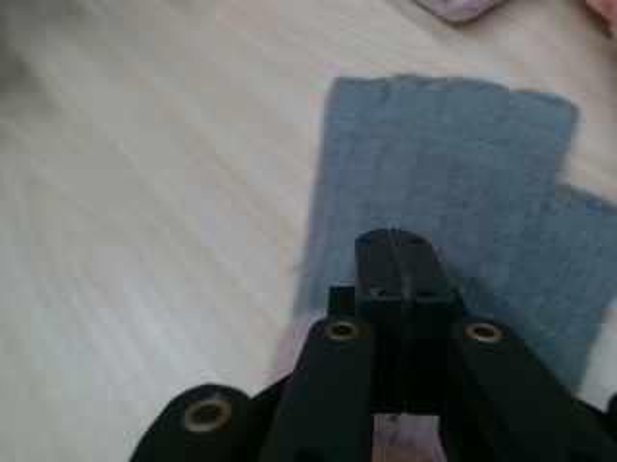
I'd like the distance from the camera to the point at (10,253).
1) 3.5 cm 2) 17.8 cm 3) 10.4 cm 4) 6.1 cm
2
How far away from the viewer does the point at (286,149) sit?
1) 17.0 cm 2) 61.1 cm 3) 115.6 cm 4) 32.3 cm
1
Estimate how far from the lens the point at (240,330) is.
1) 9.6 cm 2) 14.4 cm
2
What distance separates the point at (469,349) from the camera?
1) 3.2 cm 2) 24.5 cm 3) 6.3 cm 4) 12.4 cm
3
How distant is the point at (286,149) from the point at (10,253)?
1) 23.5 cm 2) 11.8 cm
2
